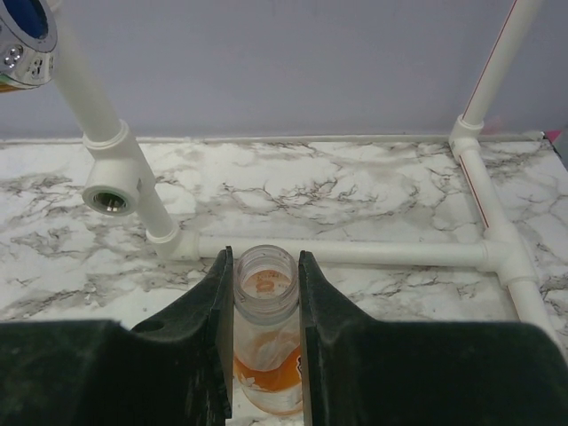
Question: Is the spot at (431, 295) or the spot at (136, 118) the nearer one?
Answer: spot at (431, 295)

Question: From this vantage point, how far off is the spot at (185, 224) (mm)? No need to be exact.
Answer: 418

Question: I need to know if the spot at (295, 26) is closer than 200 mm to the camera.
Answer: No

Question: Now find how far the spot at (249, 408) is from the spot at (185, 224). Use mm. No need to be exact.
Answer: 216

Question: Estimate, in the real 3D scene, the distance from the spot at (295, 26) to the spot at (136, 118). Use mm. No need to be exact.
Answer: 259

Question: How far is it from the spot at (279, 256) over to the spot at (137, 225) (mm)? No need to be exact.
Answer: 322

